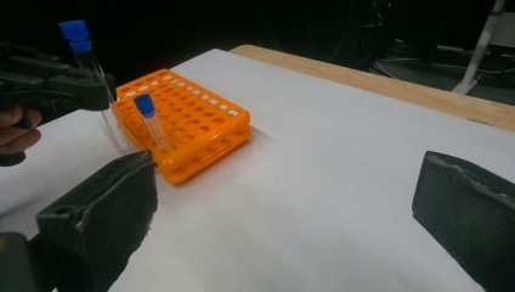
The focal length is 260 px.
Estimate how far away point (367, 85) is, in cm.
46.9
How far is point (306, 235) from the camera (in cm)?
24.4
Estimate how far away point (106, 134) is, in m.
0.425
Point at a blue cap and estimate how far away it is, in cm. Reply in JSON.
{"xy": [74, 29], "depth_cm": 19.4}
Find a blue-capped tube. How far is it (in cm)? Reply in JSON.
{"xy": [143, 102], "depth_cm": 24.4}
